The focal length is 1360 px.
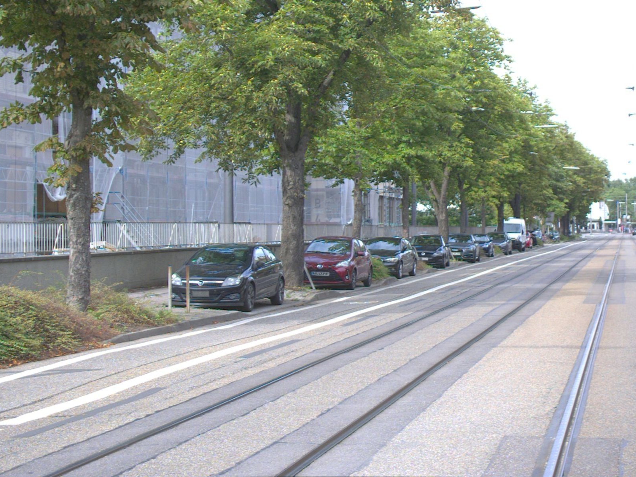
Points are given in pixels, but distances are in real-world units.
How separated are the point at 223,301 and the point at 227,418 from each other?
1692 cm

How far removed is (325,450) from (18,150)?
37168mm

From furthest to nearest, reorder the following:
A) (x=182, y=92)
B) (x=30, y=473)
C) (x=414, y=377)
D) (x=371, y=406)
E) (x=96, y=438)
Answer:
(x=182, y=92) → (x=414, y=377) → (x=371, y=406) → (x=96, y=438) → (x=30, y=473)

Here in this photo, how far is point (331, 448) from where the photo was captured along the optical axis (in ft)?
31.5

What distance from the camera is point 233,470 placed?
8.64 m

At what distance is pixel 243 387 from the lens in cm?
1345

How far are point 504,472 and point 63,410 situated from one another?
5.07 m

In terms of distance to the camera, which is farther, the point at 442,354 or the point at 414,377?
the point at 442,354

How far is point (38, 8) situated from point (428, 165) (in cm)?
3166

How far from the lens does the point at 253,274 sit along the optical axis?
28.2 meters

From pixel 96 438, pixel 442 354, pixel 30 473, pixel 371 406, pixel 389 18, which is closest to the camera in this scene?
pixel 30 473

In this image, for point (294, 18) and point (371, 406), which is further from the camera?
point (294, 18)

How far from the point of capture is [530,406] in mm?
11677

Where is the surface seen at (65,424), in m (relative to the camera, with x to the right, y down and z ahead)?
(-2.09, 1.53, 11.30)

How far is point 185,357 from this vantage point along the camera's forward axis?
680 inches

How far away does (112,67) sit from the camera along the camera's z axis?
21240mm

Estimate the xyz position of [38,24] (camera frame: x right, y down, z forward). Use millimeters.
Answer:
(-4115, -3132, 20089)

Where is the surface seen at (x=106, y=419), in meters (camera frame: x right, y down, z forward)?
(-1.79, 1.52, 11.55)

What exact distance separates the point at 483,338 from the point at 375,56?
44.2 feet

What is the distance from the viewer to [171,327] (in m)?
22.5

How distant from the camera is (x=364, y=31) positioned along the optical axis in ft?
106

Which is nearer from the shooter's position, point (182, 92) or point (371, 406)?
point (371, 406)

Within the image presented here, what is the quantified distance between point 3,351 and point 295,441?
7866 mm
